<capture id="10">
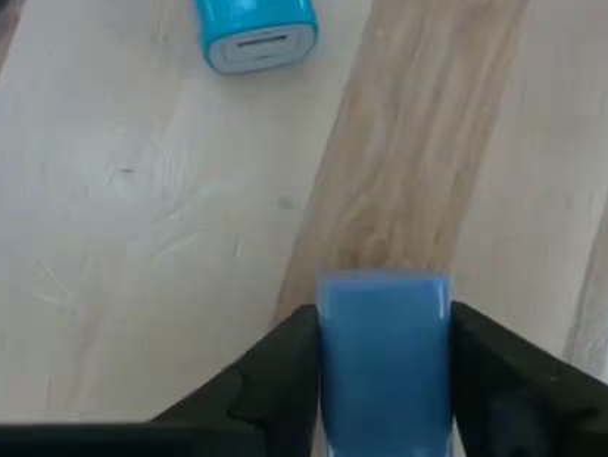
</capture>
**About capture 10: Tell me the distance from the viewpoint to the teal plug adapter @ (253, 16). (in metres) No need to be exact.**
0.11 m.

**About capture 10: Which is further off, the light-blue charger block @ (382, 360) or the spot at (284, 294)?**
The spot at (284, 294).

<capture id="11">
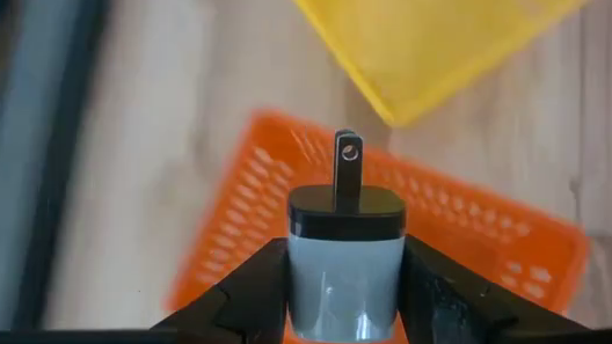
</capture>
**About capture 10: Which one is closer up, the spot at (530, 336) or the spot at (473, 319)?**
The spot at (473, 319).

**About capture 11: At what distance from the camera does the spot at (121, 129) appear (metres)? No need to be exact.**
0.27 m.

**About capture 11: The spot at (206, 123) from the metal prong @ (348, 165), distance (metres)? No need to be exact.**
0.18 m.

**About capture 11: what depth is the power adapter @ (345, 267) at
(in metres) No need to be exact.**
0.08 m.

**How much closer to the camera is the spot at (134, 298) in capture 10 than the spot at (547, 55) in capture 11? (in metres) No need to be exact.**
0.07 m.

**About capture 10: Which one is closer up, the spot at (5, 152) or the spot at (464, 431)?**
The spot at (464, 431).

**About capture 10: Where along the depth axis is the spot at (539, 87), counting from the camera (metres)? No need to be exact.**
0.14 m.

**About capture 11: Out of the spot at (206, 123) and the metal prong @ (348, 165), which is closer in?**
The metal prong @ (348, 165).

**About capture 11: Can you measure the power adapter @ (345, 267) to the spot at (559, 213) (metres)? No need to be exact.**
0.16 m.

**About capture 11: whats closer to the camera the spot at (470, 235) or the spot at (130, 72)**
The spot at (470, 235).

